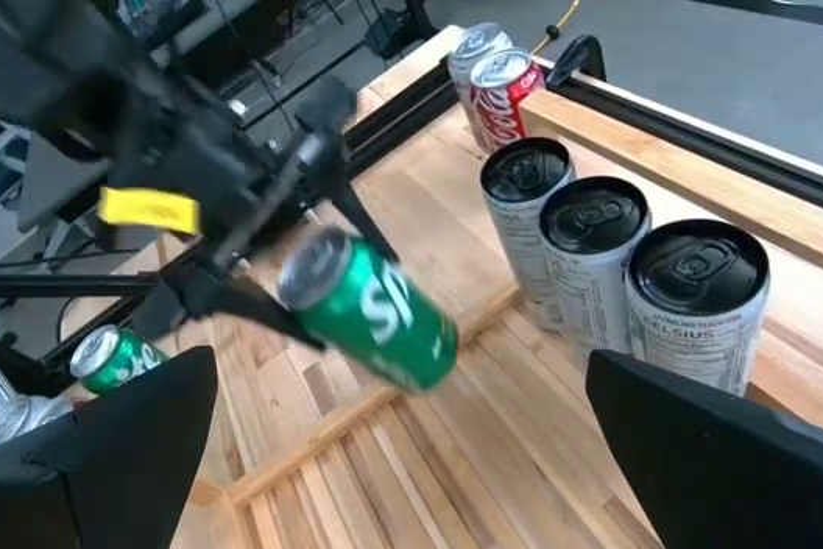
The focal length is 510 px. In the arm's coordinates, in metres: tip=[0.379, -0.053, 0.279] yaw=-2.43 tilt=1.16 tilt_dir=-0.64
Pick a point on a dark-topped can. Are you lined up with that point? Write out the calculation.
Dark-topped can: at (697, 278)
Spot straight below the gripper: below the image
Offset right in the image ≈ 0.090 m
Offset up in the image ≈ 0.091 m
Image right, in the arm's axes = (cos(yaw), sin(yaw)) = (cos(-2.43), sin(-2.43)) = (-0.757, -0.653)
Image up, in the arm's axes = (-sin(yaw), cos(yaw)) = (0.653, -0.757)
Move = offset right * image right + offset up * image up = 0.090 * (-0.757, -0.653) + 0.091 * (0.653, -0.757) = (-0.009, -0.128) m
Goal = tip + move = (0.379, -0.053) + (-0.009, -0.128) = (0.370, -0.181) m
Length of the move = sqrt((-0.009)^2 + (-0.128)^2) = 0.128 m
Lined up (within 0.02 m)? 0.128 >= 0.02, so no
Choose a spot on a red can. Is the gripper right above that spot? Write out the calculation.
Red can: at (507, 77)
Spot straight below the gripper: below the image
Offset right in the image ≈ 0.050 m
Offset up in the image ≈ 0.367 m
Image right, in the arm's axes = (cos(yaw), sin(yaw)) = (cos(-2.43), sin(-2.43)) = (-0.757, -0.653)
Image up, in the arm's axes = (-sin(yaw), cos(yaw)) = (0.653, -0.757)
Move = offset right * image right + offset up * image up = 0.050 * (-0.757, -0.653) + 0.367 * (0.653, -0.757) = (0.202, -0.310) m
Goal = tip + move = (0.379, -0.053) + (0.202, -0.310) = (0.581, -0.363) m
Length of the move = sqrt(0.202^2 + (-0.310)^2) = 0.370 m
Lined up (within 0.02 m)? 0.370 >= 0.02, so no
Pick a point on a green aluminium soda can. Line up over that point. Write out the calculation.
Green aluminium soda can: at (351, 297)
Spot straight below the gripper: below the image
Offset right in the image ≈ -0.071 m
Offset up in the image ≈ 0.122 m
Image right, in the arm's axes = (cos(yaw), sin(yaw)) = (cos(-2.43), sin(-2.43)) = (-0.757, -0.653)
Image up, in the arm's axes = (-sin(yaw), cos(yaw)) = (0.653, -0.757)
Move = offset right * image right + offset up * image up = -0.071 * (-0.757, -0.653) + 0.122 * (0.653, -0.757) = (0.133, -0.046) m
Goal = tip + move = (0.379, -0.053) + (0.133, -0.046) = (0.512, -0.099) m
Length of the move = sqrt(0.133^2 + (-0.046)^2) = 0.141 m
Lined up before moving (within 0.02 m)? 0.141 >= 0.02, so no
